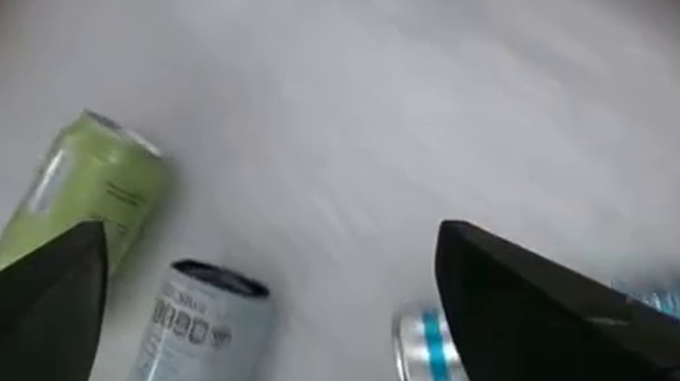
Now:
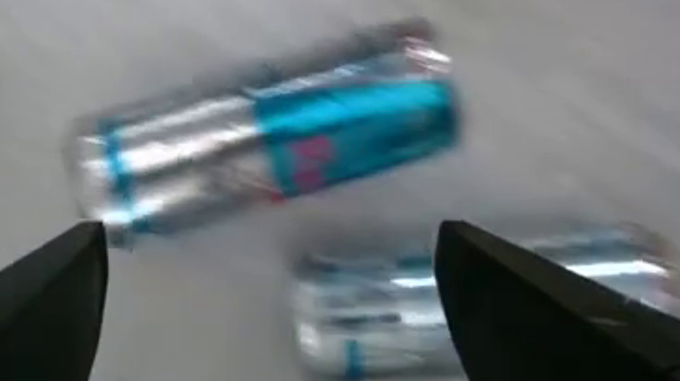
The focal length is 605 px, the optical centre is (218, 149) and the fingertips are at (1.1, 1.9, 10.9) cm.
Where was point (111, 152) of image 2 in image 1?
[434, 338]
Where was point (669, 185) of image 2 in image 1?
out of view
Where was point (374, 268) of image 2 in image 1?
out of view
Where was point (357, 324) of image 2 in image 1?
out of view
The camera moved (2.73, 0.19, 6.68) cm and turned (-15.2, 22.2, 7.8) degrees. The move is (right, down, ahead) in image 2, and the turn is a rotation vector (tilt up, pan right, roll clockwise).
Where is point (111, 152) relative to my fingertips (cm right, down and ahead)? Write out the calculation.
Match in image 1: (434, 338)
Lens distortion: small
With the camera's turn undone = (434, 338) rotated by (15.2, -22.2, -7.8) degrees = (198, 152)
Shift in x = 198 - 111 = 87 px
Pixels from centre = 198 - 218 = -20 px
Depth = (focal length × move right - pixels from centre × move ahead) / shift = (605 × 2.73 - (-20) × 6.68) / 87 = (1651.65 - (-133.6)) / 87 = 1785.25 / 87 = 20.5 cm
Right of the camera = (x - centre x) × depth / focal length = (111 - 218) × 20.5 / 605 = -3.6 cm
Down from the camera = (y - centre y) × depth / focal length = (152 - 149) × 20.5 / 605 = 0.1 cm
Offset = (right, down, depth) - fingertips = (-3.6, 0.1, 20.5) - (1.1, 1.9, 10.9) = (-4.7, -1.8, 9.6) cm
Between the fingers? no
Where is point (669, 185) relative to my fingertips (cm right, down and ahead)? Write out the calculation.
Match in image 1: out of view, so can't triangulate
Depth by eye ≈ 25.3 cm
Right of the camera ≈ 19.1 cm
Down from the camera ≈ 1.5 cm
Offset = (right, down, depth) - fingertips = (19.1, 1.5, 25.3) - (1.1, 1.9, 10.9) = (18.0, -0.4, 14.4) cm
Between the fingers? no
